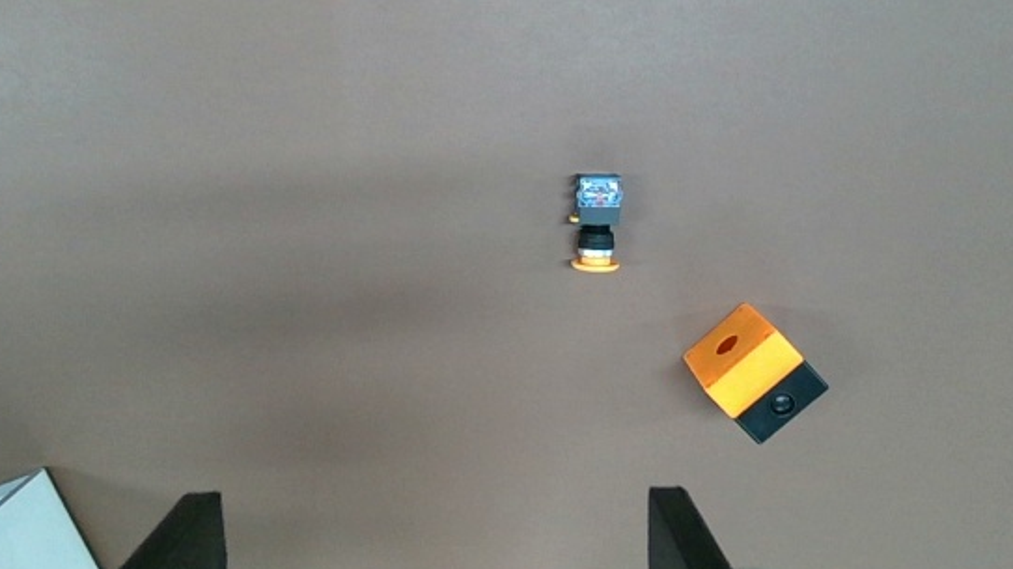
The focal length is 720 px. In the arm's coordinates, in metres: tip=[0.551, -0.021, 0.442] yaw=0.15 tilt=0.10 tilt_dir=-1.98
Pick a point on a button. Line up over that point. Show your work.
Button: pixel (754, 368)
Spot straight below the gripper: (492, 206)
Error right in the picture ~ 0.200 m
Error up in the picture ~ -0.114 m
Picture right, in the arm's axes = (cos(yaw), sin(yaw)) = (cos(0.15), sin(0.15)) = (0.989, 0.149)
Picture up, in the arm's axes = (-sin(yaw), cos(yaw)) = (-0.149, 0.989)
Move = error right * picture right + error up * picture up = 0.200 * (0.989, 0.149) + (-0.114) * (-0.149, 0.989) = (0.215, -0.083) m
Target = tip + move = (0.551, -0.021) + (0.215, -0.083) = (0.766, -0.104) m
Distance to move = sqrt(0.215**2 + (-0.083)**2) = 0.230 m
Lined up to begin with (within 0.02 m)? 0.230 >= 0.02, so no
